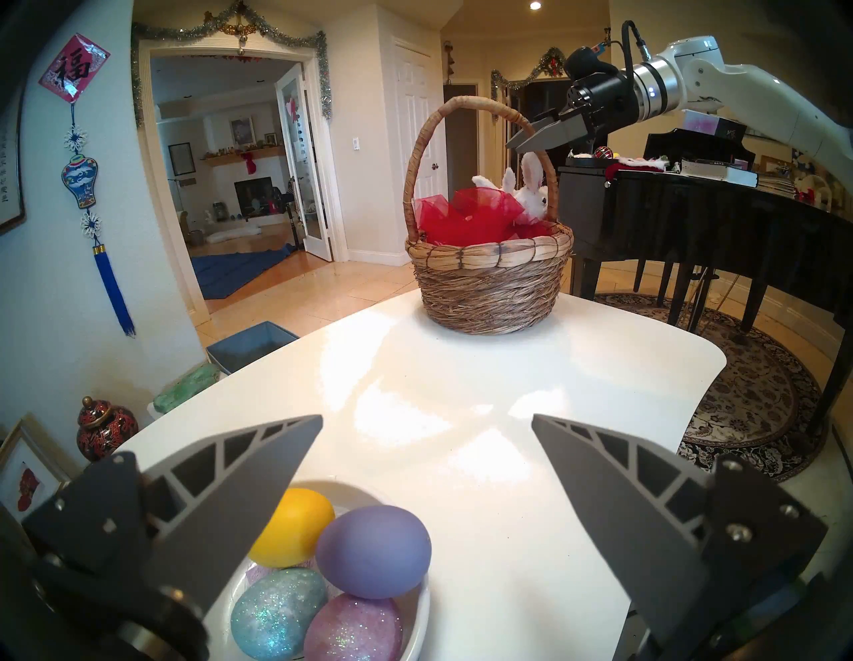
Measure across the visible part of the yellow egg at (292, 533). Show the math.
Real span ≈ 4.5 cm
Endpoints: (272, 568), (318, 492)
Span in the image = √((318 - 272)² + (568 - 492)²) = 89 px
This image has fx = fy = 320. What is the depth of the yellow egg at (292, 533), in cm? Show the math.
Distance = focal length × real span / span in the image = 320 × 4.5 / 89 = 16.2 cm
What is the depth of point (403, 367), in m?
0.39
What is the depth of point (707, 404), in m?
1.30
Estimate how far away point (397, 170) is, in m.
2.93
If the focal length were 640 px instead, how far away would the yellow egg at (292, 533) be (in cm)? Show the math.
Distance = focal length × real span / span in the image = 640 × 4.5 / 89 = 32.4 cm
